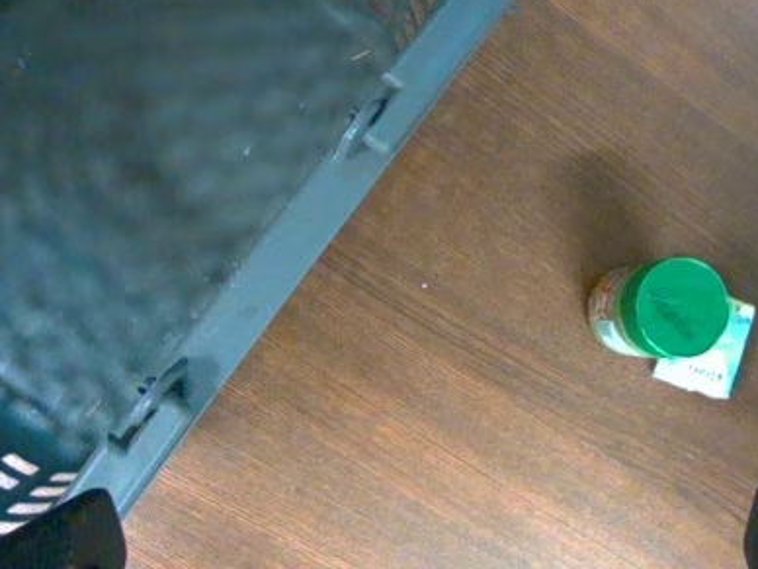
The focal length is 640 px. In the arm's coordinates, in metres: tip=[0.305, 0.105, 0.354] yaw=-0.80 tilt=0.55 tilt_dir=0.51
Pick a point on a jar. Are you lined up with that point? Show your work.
Jar: pixel (661, 307)
Where the gripper would land: (357, 378)
Error right in the image ≈ 0.189 m
Error up in the image ≈ 0.050 m
Image right, in the arm's axes = (cos(yaw), sin(yaw)) = (cos(-0.80), sin(-0.80)) = (0.697, -0.717)
Image up, in the arm's axes = (-sin(yaw), cos(yaw)) = (0.717, 0.697)
Move = error right × image right + error up × image up = 0.189 × (0.697, -0.717) + 0.050 × (0.717, 0.697) = (0.168, -0.101) m
Target = tip + move = (0.305, 0.105) + (0.168, -0.101) = (0.473, 0.004) m
Distance to move = √(0.168² + (-0.101)²) = 0.196 m
Lined up (within 0.02 m)? 0.196 ≥ 0.02, so no
